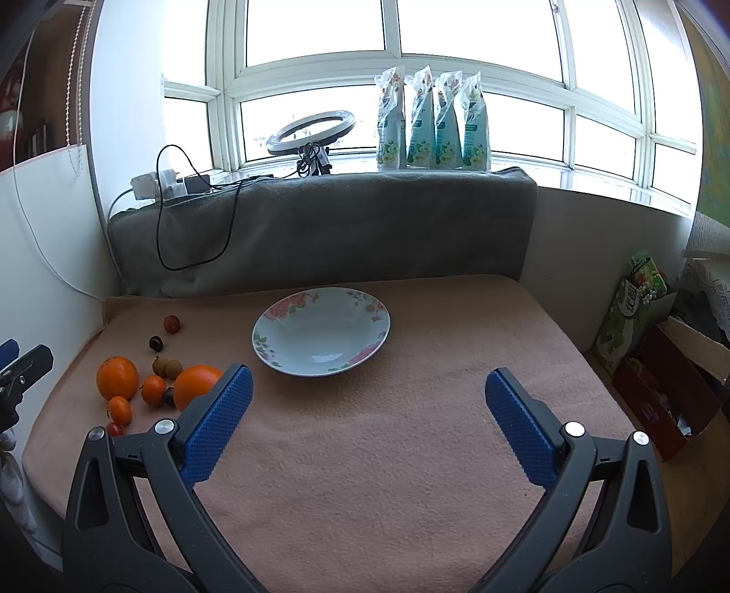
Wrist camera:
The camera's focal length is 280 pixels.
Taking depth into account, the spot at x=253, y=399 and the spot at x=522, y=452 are 11 in apart.
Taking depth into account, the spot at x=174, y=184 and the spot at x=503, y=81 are 50 in apart.
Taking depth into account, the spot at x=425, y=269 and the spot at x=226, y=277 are 13 in apart.
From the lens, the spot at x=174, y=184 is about 16 in away.
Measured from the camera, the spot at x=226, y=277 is 17 in away.
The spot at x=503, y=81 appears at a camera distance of 34 in.
